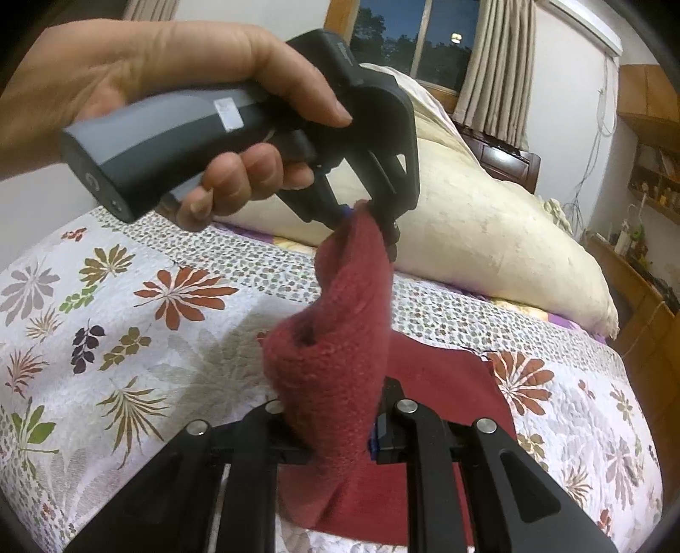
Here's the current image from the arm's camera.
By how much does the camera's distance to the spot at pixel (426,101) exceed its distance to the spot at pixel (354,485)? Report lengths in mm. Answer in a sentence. It's 479 millimetres deeper.
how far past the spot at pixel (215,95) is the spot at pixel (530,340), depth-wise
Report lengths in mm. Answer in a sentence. Depth difference is 382 millimetres.
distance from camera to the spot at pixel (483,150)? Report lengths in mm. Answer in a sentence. It's 1377 millimetres away.
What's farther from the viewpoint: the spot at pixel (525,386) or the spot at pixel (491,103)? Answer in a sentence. The spot at pixel (491,103) is further away.
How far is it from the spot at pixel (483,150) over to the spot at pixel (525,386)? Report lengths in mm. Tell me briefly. Approximately 1647 millimetres.
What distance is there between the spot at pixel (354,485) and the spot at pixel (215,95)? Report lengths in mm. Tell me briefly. About 307 millimetres.
